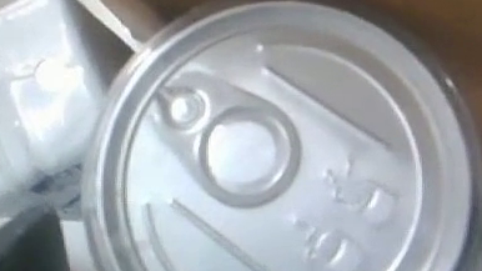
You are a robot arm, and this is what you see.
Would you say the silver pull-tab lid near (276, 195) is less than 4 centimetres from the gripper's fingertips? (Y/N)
Y
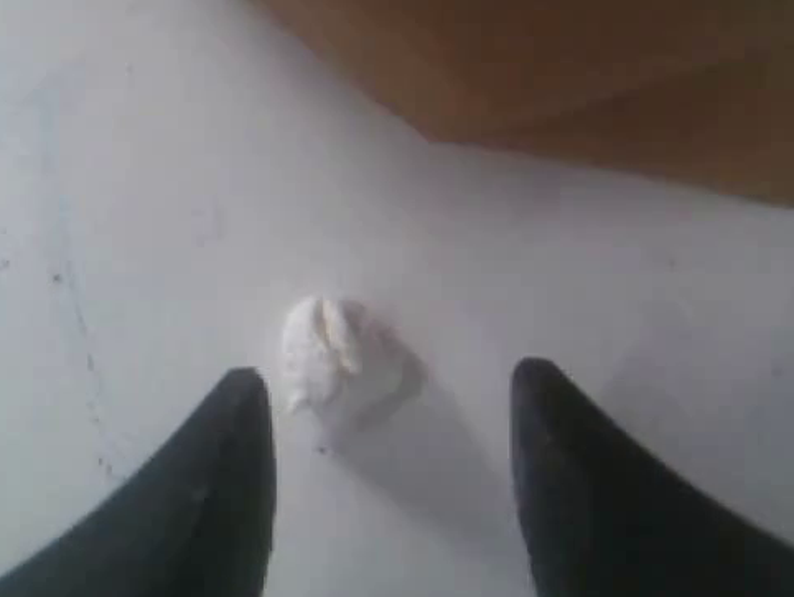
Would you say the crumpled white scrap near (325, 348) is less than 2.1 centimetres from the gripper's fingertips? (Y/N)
N
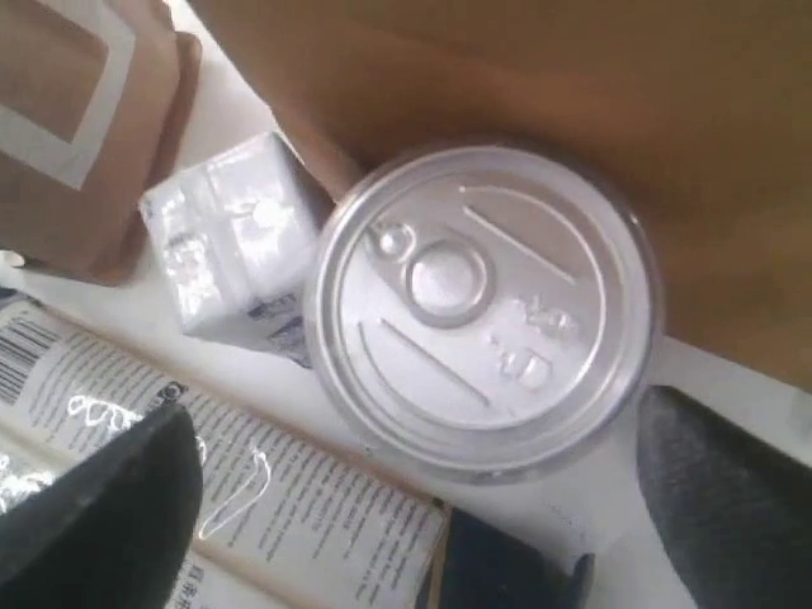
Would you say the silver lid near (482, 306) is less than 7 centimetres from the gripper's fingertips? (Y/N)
Y
